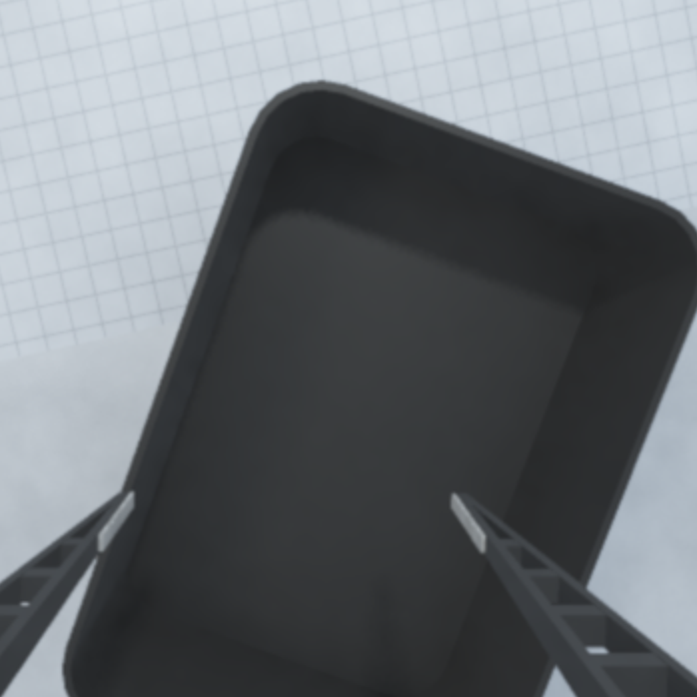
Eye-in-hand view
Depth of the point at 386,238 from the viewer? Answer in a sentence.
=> As far as I can tell, the point at 386,238 is 19.5 cm from the camera.
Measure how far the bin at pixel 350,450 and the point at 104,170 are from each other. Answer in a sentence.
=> The distance of the bin at pixel 350,450 from the point at 104,170 is about 17.9 cm.
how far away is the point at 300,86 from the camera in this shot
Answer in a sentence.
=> In this image, the depth of the point at 300,86 is roughly 13.1 cm.
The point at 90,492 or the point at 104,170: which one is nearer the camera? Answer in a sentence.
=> Of the point at 90,492 and the point at 104,170, the one in front from the camera's view is the point at 104,170.
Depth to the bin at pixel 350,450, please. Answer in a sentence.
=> Relative to the camera, the bin at pixel 350,450 sits at a depth of 21.4 cm.
